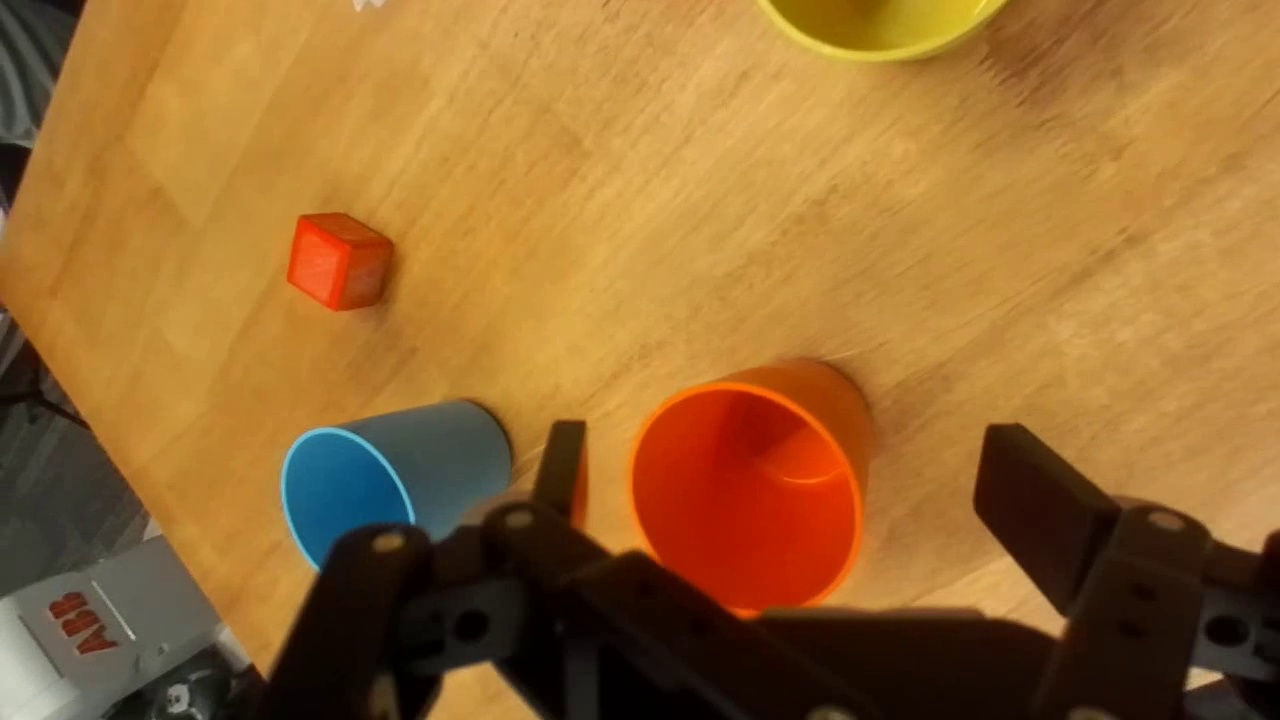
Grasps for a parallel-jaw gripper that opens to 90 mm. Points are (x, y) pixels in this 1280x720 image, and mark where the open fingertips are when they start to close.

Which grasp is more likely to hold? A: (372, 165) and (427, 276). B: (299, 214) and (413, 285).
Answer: B

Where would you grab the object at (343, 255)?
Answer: [[355, 311], [374, 219]]

